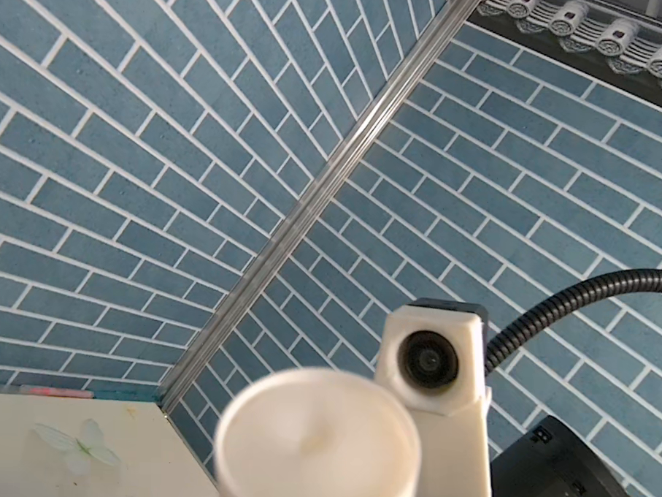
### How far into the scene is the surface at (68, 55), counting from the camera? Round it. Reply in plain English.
Roughly 47 cm from the viewpoint.

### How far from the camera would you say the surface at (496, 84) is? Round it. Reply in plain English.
Approximately 83 cm.

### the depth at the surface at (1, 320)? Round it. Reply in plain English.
About 56 cm.

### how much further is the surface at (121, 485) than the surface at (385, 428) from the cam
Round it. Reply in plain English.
Roughly 53 cm farther from the camera.

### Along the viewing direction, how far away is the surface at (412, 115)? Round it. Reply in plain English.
Somewhere near 87 cm.

